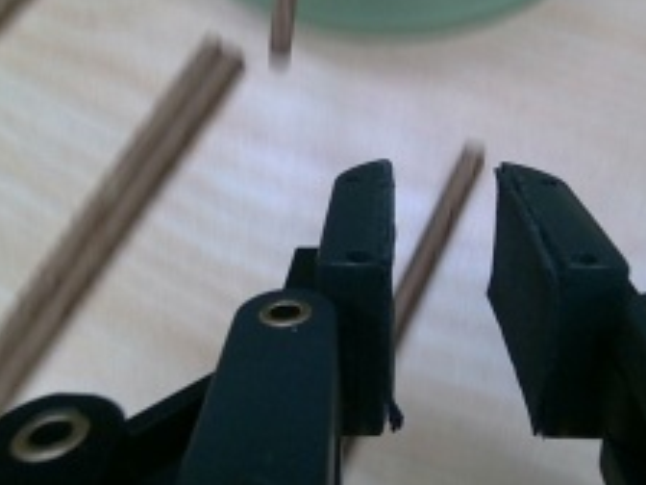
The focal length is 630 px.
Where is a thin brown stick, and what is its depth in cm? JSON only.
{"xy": [36, 319], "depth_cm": 15.9}
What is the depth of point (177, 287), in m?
0.17
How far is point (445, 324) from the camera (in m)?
0.16
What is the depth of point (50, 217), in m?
0.17
